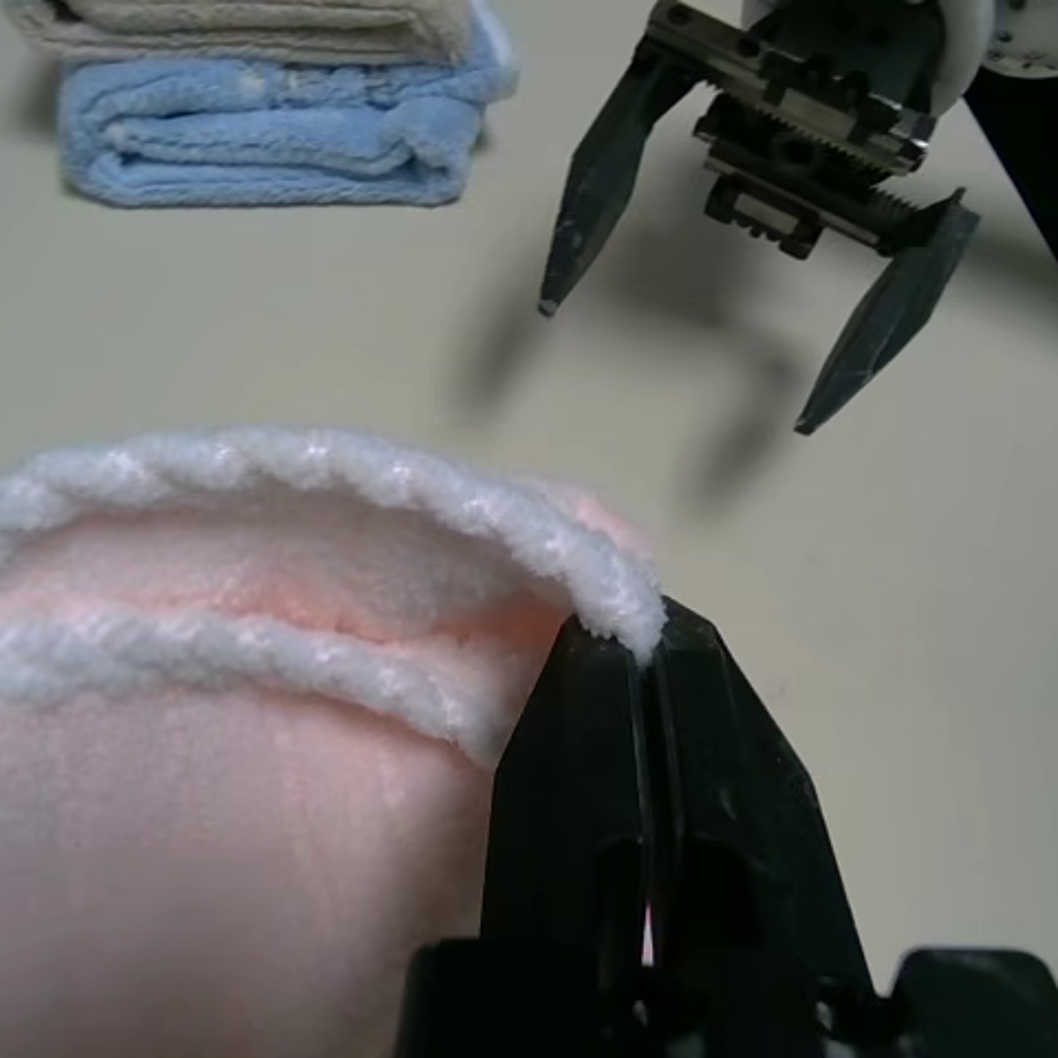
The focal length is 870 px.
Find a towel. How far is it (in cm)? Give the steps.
Location: (274, 38)
Endpoints: (23, 31), (470, 31)
Span in the image = 470 − 23 = 447 px
Real span ≈ 16.4 cm
Depth = focal length × real span ÷ span in the image = 870 × 16.4 ÷ 447 = 31.9 cm
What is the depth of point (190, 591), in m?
0.123
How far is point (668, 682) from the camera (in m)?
0.094
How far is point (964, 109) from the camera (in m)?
0.427
